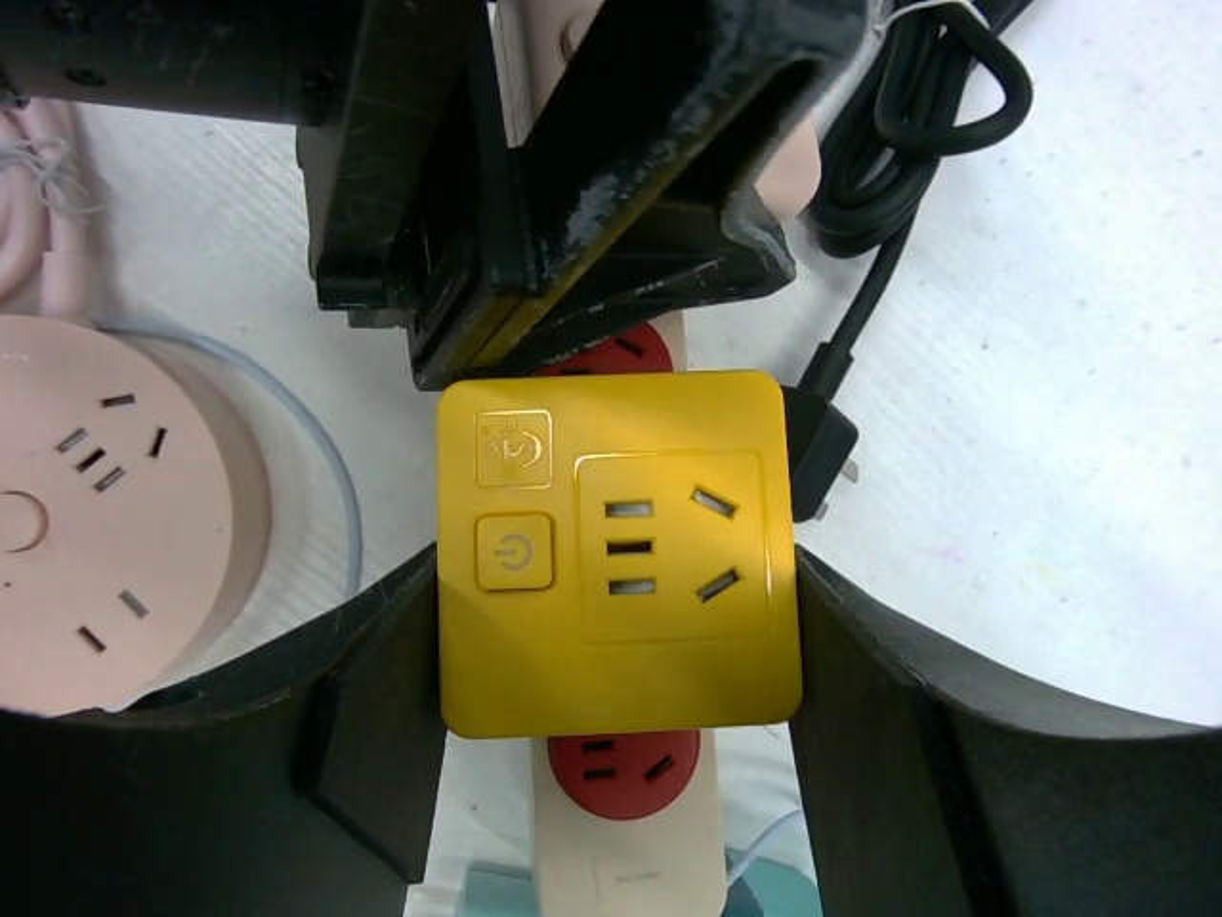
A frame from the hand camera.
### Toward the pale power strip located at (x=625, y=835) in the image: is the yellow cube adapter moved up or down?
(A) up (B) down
B

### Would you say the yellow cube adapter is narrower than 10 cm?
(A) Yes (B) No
A

